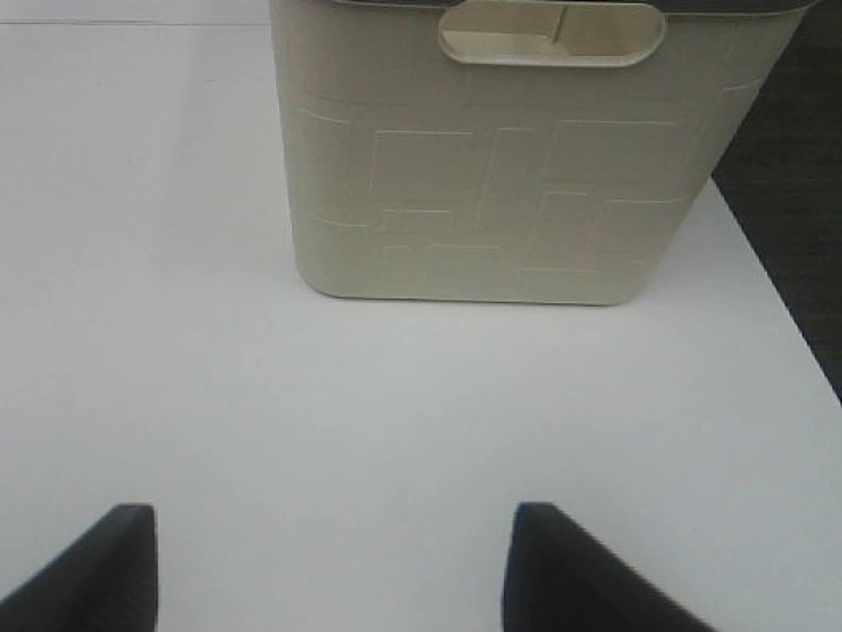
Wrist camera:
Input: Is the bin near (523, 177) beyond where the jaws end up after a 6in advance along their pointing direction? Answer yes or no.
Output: Yes.
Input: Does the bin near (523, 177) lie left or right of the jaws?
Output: Right.
